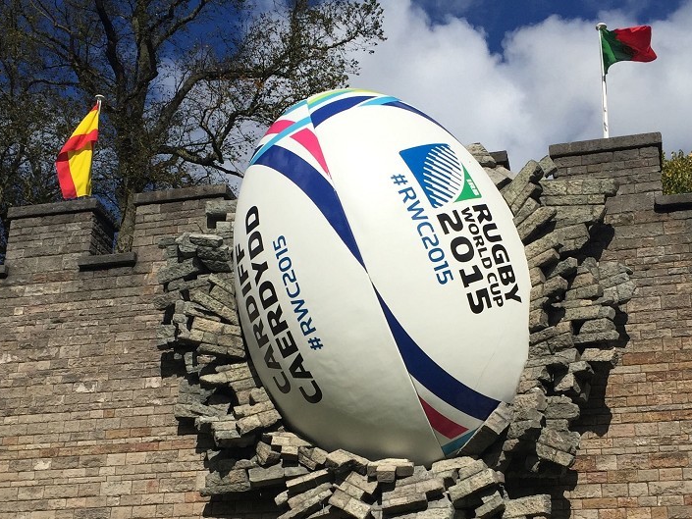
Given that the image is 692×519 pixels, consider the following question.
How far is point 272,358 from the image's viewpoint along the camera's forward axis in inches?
333

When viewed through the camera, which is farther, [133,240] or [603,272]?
[133,240]

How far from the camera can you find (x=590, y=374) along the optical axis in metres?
8.33

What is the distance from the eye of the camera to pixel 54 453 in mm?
9704

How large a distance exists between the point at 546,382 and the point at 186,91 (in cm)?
1151

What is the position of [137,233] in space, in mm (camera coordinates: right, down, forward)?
(-1940, -247, 10410)

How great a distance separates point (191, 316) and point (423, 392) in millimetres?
2344

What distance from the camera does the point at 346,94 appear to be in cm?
900

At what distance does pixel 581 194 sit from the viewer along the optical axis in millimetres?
9032

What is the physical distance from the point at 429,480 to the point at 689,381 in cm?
220

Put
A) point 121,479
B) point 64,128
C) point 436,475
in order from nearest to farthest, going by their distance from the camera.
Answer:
point 436,475 → point 121,479 → point 64,128

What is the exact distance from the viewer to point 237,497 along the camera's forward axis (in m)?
8.92

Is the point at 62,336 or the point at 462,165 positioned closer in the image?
the point at 462,165

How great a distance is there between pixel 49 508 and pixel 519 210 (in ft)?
15.4

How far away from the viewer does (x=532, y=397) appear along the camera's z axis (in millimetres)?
8059

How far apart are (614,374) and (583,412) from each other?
39 cm

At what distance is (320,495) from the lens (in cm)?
818

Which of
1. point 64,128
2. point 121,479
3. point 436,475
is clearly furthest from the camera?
point 64,128

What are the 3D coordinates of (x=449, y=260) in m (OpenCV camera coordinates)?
(0.75, 0.01, 8.06)

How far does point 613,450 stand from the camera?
836 centimetres

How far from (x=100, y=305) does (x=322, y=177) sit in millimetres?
2952

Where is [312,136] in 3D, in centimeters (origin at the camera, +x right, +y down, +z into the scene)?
(-26, -95, 860)

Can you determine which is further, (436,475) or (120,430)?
(120,430)
